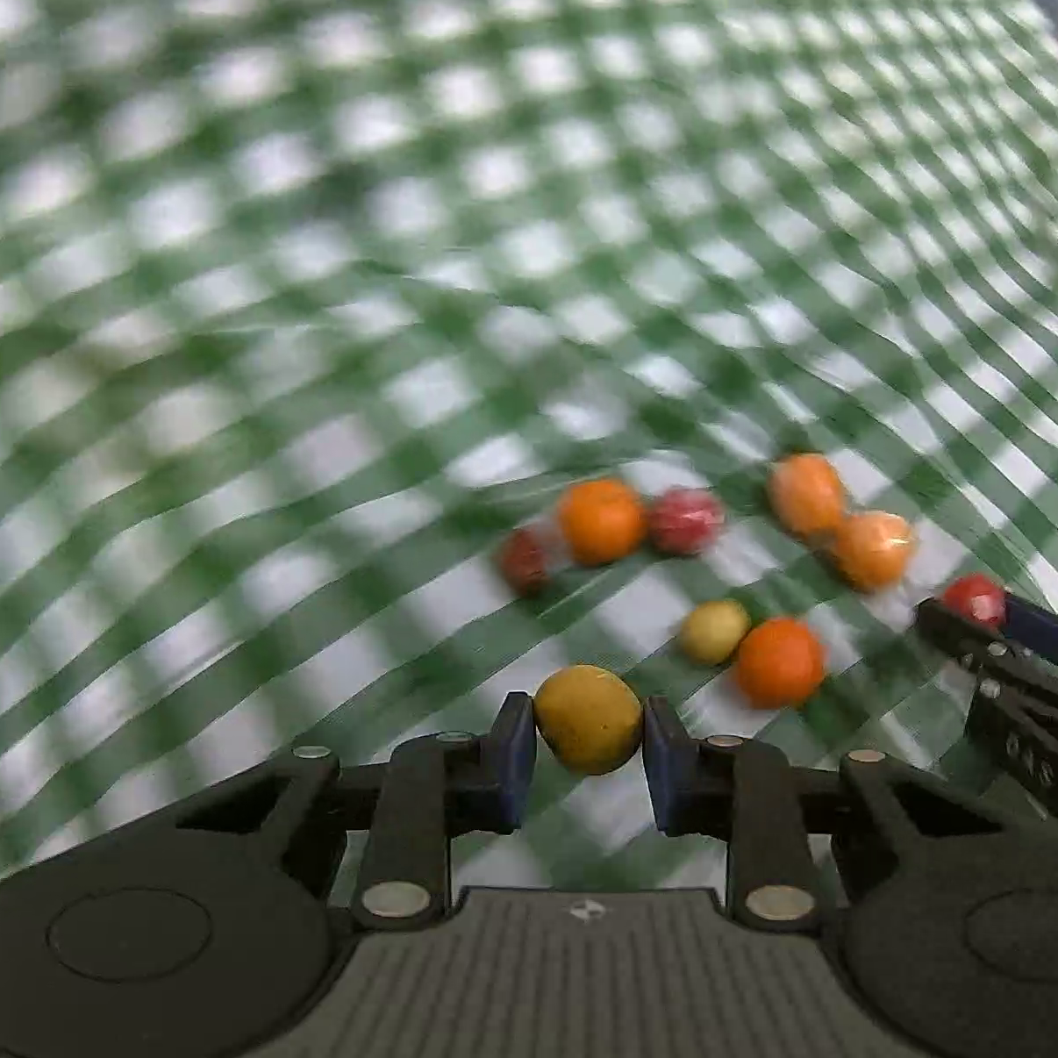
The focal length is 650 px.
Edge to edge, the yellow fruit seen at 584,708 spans 22 mm.
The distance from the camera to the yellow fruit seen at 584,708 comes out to 137 mm.
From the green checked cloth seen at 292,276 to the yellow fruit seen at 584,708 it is 298 mm.
